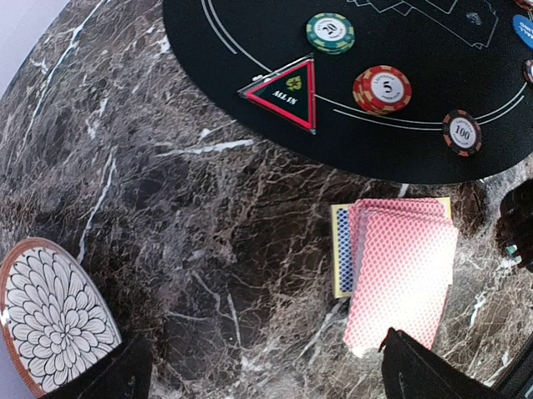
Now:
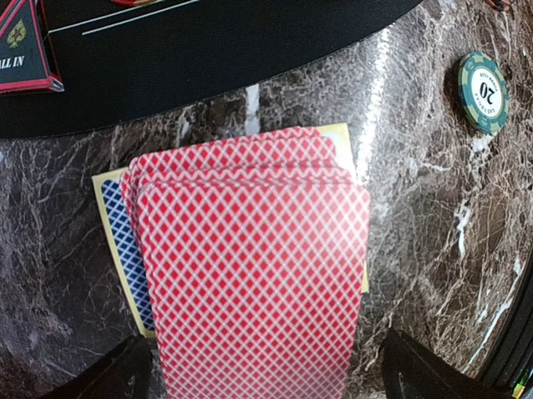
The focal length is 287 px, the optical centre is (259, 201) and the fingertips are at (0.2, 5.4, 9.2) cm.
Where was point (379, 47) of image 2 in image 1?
[471, 189]
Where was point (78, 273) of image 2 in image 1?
[268, 230]
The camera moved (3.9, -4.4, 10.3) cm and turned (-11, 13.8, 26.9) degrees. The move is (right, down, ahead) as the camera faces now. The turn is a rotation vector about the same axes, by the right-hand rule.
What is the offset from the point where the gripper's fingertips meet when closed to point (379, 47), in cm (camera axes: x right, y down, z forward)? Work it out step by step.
Match in image 1: (471, 189)
Lens distortion: too large to triangulate
Depth by eye ~ 10.9 cm
Right of the camera ~ 5.4 cm
Down from the camera ~ -6.9 cm
Offset = (right, down, depth) - fingertips = (5.4, -6.9, 10.9) - (0.2, 5.4, 9.2) = (5.2, -12.3, 1.7) cm
Between the fingers? no
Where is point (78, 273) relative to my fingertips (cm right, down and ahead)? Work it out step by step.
Match in image 1: (268, 230)
Lens distortion: too large to triangulate
Depth by eye ~ 11.0 cm
Right of the camera ~ -8.2 cm
Down from the camera ~ 3.3 cm
Offset = (right, down, depth) - fingertips = (-8.2, 3.3, 11.0) - (0.2, 5.4, 9.2) = (-8.4, -2.1, 1.8) cm
Between the fingers? no
